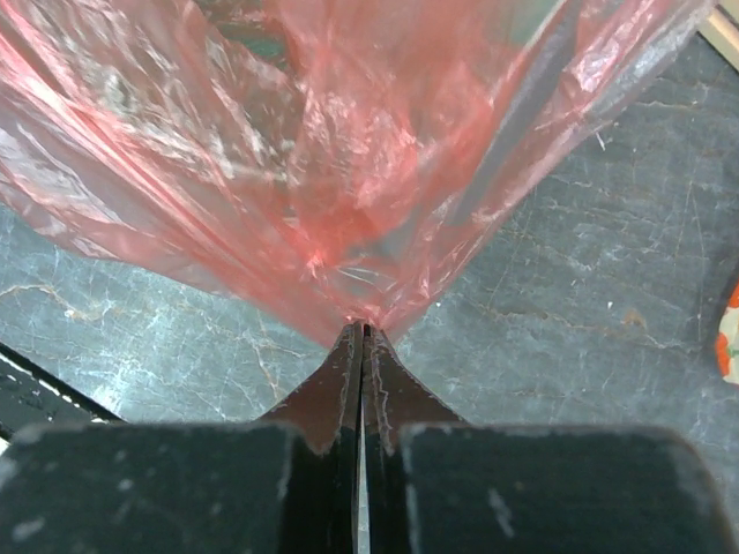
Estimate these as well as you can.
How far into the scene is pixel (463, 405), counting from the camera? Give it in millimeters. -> 371 mm
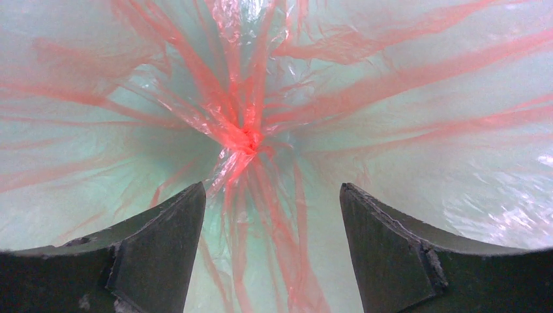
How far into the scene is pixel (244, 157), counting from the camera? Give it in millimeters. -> 237 mm
